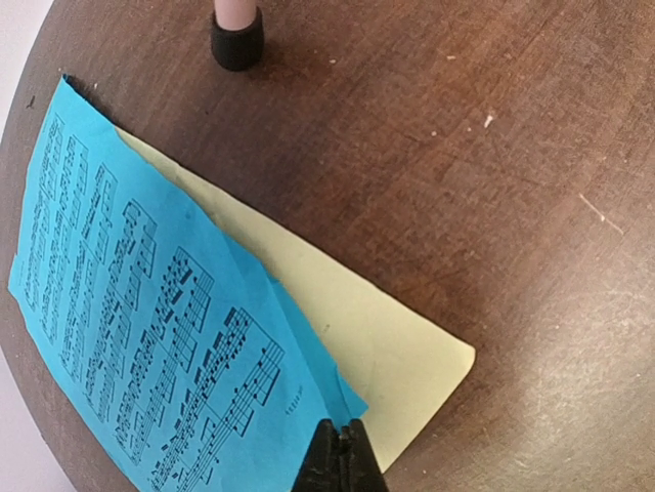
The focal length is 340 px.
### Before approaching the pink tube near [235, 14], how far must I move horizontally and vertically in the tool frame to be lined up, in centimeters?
left by 3.3 centimeters, up by 11.9 centimeters

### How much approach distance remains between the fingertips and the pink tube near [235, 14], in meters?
0.045 meters

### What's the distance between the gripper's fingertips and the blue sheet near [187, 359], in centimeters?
8.1 centimeters

